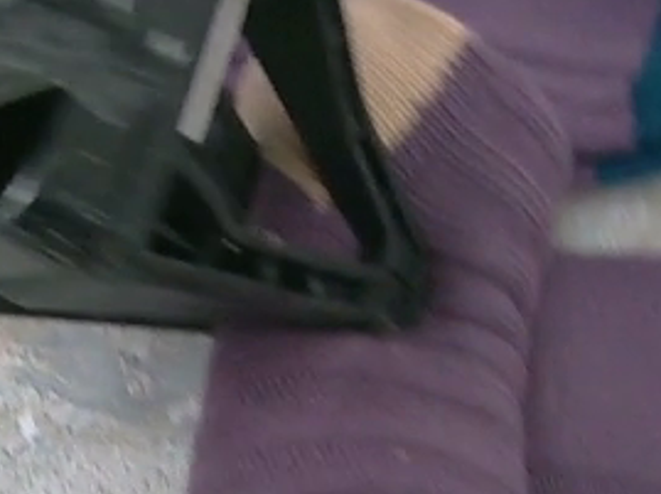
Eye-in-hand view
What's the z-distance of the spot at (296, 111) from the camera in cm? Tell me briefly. 14.1 cm, roughly.
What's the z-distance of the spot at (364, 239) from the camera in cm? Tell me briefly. 15.0 cm, roughly.
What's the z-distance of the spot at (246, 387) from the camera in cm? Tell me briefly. 14.1 cm, roughly.
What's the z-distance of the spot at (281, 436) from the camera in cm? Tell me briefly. 13.5 cm, roughly.
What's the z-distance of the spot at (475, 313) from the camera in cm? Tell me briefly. 15.2 cm, roughly.
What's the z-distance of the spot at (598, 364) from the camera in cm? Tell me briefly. 17.6 cm, roughly.
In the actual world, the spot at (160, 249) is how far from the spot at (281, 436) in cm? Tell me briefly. 4.7 cm or so.
